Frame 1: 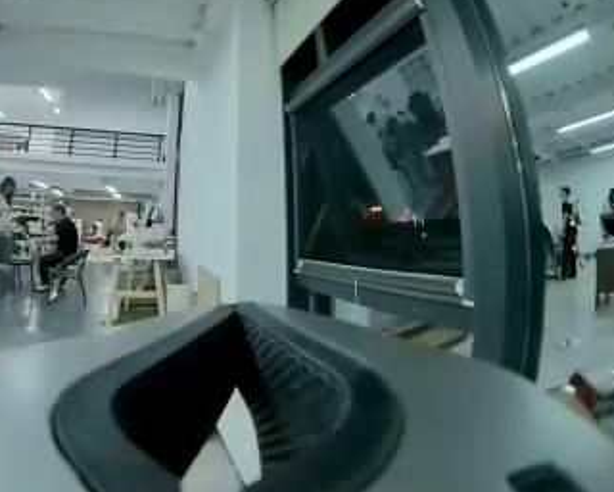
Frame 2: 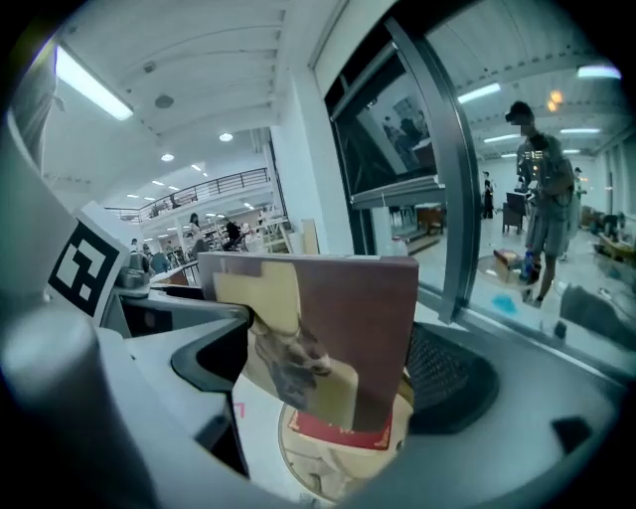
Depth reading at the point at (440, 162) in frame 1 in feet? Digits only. 2.4
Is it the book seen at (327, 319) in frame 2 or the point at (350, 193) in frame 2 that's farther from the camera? point at (350, 193) in frame 2
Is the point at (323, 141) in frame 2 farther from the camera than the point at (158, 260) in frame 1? no
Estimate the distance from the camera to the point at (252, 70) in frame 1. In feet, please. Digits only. 4.0
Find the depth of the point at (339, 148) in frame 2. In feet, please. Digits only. 3.8
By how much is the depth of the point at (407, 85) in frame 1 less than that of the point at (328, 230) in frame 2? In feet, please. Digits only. 1.7
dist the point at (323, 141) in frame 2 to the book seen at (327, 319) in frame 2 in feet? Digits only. 4.6
